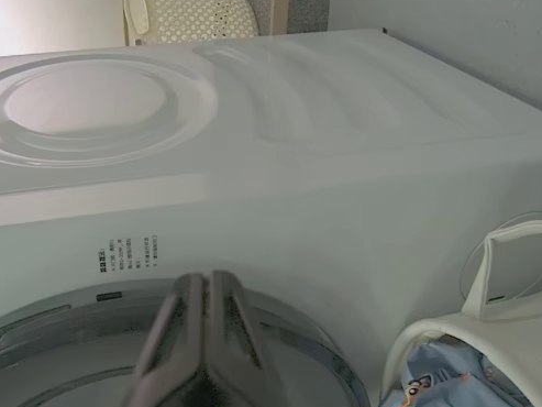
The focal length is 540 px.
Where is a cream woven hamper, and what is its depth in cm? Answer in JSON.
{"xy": [188, 14], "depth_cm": 104.5}
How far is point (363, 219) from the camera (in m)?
0.47
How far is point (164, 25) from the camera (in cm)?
102.0
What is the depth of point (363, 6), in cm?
98.2
